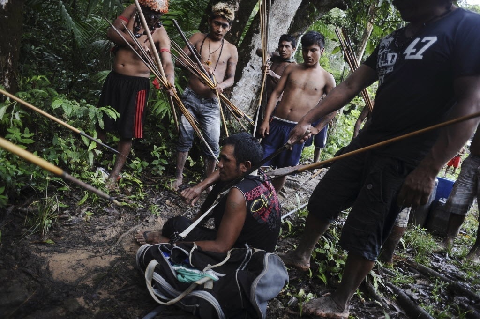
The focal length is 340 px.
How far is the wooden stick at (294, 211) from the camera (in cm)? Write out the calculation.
Opposite edges: (281, 218), (307, 203)
True span ≈ 34.0 cm
Span in the image = √((307 − 281)² + (218 − 203)²) = 30 px
Depth = focal length × true span / span in the image = 340 × 34.0 / 30 = 385.3 cm
